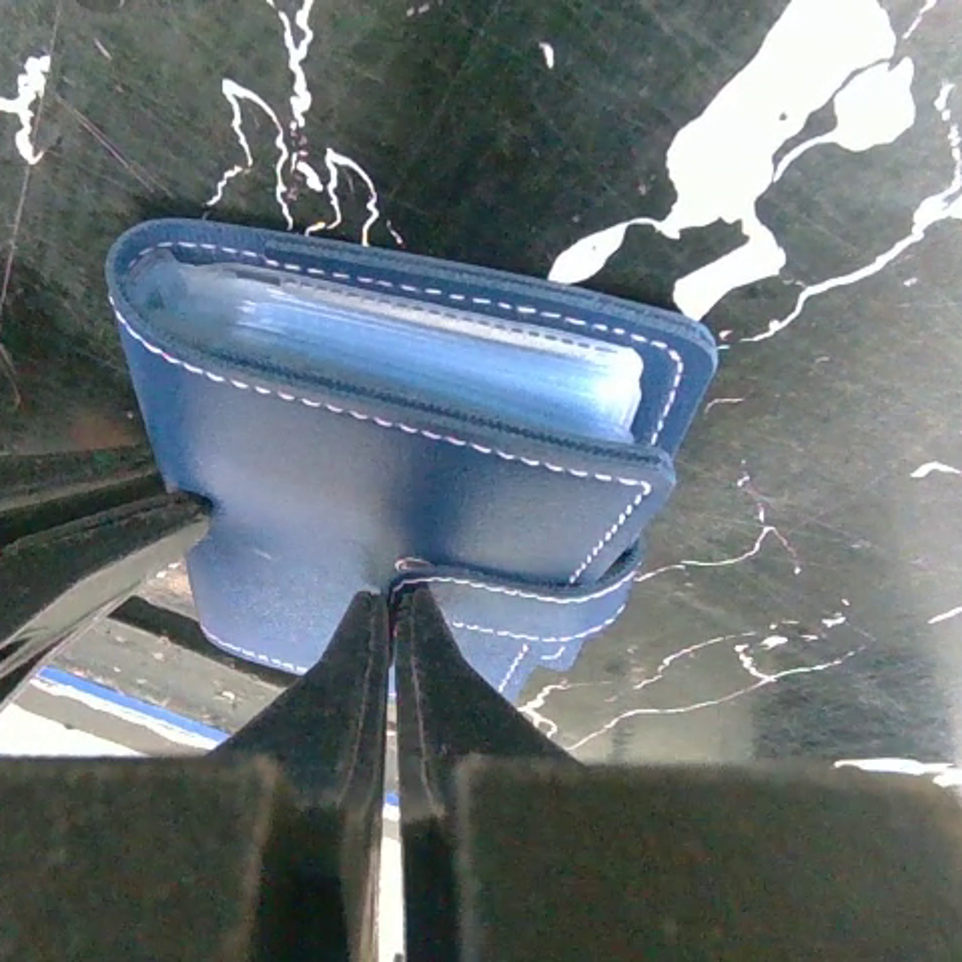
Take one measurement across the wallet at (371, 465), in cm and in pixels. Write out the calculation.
True size ≈ 7.5 cm
Edges: (148, 428), (656, 513)
Apparent size = √((656 - 148)² + (513 - 428)²) = 515 px
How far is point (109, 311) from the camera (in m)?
0.130
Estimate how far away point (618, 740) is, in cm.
22.9
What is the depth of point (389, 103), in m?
0.092
